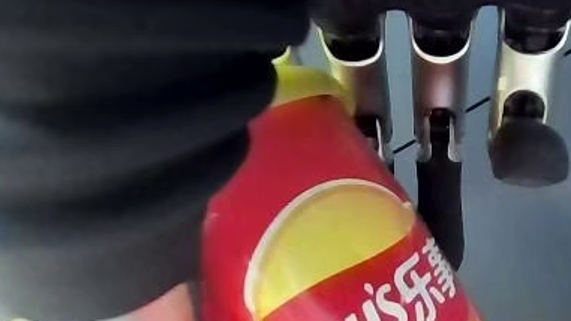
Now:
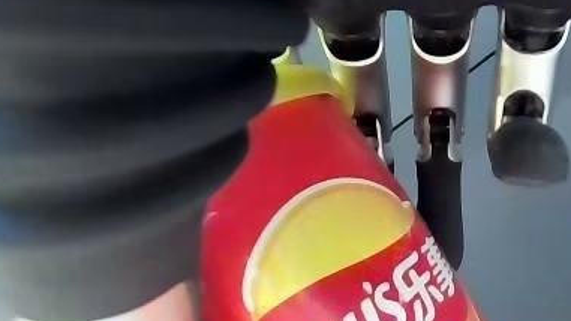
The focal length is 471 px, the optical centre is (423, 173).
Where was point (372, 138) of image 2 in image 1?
on the gripper
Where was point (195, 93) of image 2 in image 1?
on the gripper
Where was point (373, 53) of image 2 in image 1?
on the gripper
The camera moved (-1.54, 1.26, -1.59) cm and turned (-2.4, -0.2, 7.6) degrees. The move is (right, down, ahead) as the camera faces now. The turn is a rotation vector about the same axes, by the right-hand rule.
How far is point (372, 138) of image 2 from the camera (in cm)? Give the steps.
Match in image 1: it moves with the camera, so can't triangulate
Depth by eye: about 14.7 cm
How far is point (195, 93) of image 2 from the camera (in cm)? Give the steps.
Match in image 1: it moves with the camera, so can't triangulate
Depth by eye: about 5.4 cm
